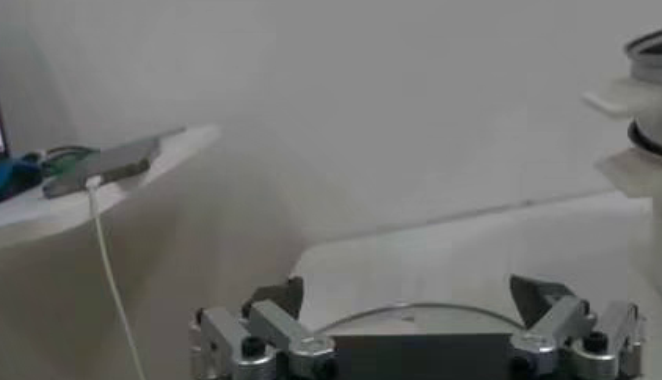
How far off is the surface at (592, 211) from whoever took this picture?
Approximately 0.636 m.
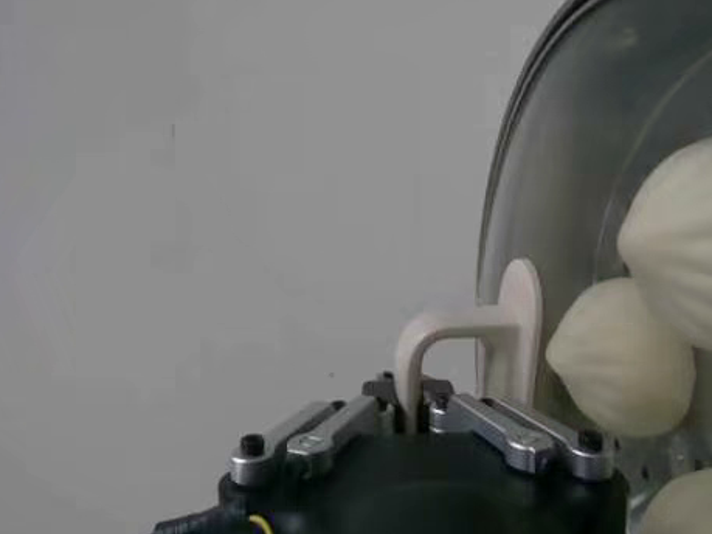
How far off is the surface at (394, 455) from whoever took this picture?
Approximately 0.164 m.
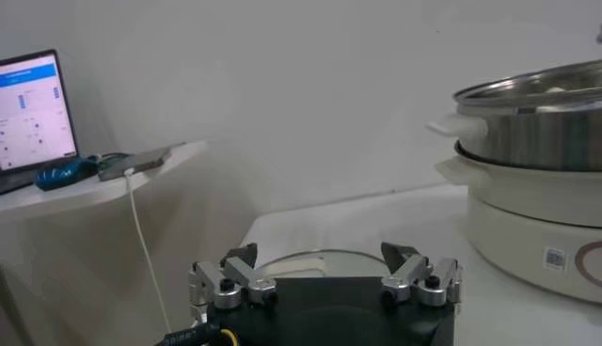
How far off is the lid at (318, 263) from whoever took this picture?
Approximately 0.495 m.
